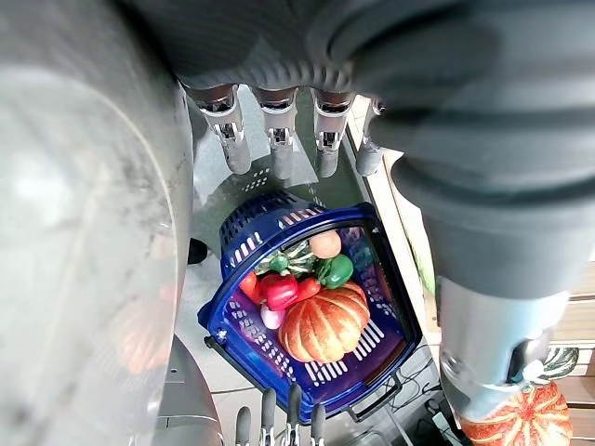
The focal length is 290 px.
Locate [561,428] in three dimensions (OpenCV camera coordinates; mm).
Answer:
(535, 389, 604)

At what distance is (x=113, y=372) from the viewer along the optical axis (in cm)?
8.6

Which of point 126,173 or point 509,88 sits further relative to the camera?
point 126,173

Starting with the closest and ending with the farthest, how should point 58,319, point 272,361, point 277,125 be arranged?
point 58,319 < point 277,125 < point 272,361

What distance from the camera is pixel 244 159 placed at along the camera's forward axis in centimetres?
17.2

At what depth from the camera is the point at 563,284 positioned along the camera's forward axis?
65mm

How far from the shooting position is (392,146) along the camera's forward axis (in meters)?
0.065

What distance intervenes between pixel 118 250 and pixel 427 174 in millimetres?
79

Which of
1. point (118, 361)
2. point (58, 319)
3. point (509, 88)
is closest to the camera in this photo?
point (509, 88)

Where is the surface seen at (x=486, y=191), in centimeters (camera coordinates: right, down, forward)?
(3.5, -0.9, 5.6)

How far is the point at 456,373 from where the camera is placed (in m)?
0.101

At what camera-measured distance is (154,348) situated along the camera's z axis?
10.4 cm

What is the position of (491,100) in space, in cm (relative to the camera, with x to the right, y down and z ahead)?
(2.9, -2.2, 4.6)

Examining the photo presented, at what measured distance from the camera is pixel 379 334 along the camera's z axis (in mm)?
654

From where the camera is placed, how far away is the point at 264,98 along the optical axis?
0.130 m

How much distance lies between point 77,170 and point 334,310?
58.5cm

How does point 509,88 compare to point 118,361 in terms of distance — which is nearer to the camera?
point 509,88

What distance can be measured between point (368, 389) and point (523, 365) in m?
0.626

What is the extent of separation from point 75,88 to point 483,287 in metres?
0.100

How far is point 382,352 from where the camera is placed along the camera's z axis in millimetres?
642

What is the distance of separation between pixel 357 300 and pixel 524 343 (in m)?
0.569

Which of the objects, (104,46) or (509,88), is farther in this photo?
(104,46)

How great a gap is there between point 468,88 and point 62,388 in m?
0.104
